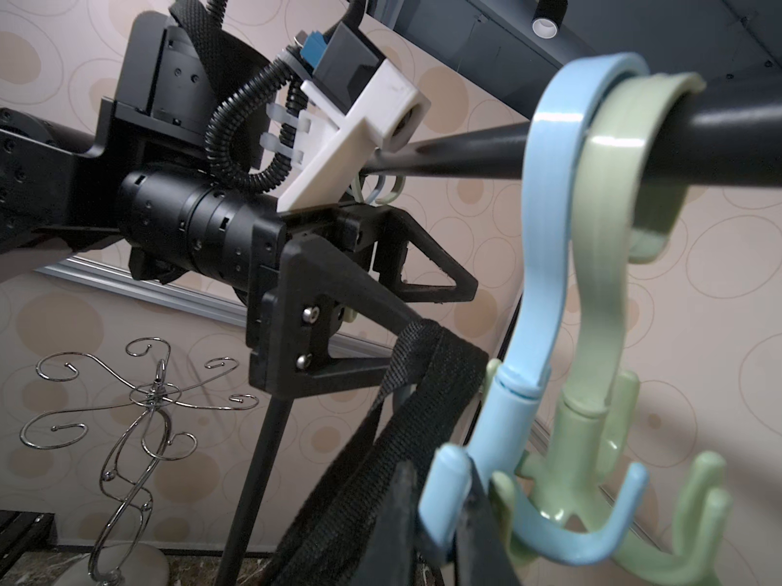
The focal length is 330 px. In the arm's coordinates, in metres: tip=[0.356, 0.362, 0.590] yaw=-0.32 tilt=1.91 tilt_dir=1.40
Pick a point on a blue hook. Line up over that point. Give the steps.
Blue hook: pixel (546, 253)
Where the gripper would land: (437, 477)
Error right in the picture: about -0.002 m
Error up in the picture: about -0.017 m, after correcting for the viewing angle (in raw pixels, the point is above the landing spot)
Picture right, in the arm's axes = (cos(yaw), sin(yaw)) = (cos(-0.32), sin(-0.32)) = (0.949, -0.315)
Picture up, in the arm's axes = (-sin(yaw), cos(yaw)) = (0.315, 0.949)
Move = error right * picture right + error up * picture up = -0.002 * (0.949, -0.315) + (-0.017) * (0.315, 0.949) = (-0.007, -0.016) m
New position = tip + move = (0.356, 0.362) + (-0.007, -0.016) = (0.349, 0.346) m
Distance to move = sqrt((-0.007)^2 + (-0.016)^2) = 0.017 m
Lined up already (within 0.02 m)? 0.017 < 0.02, so yes
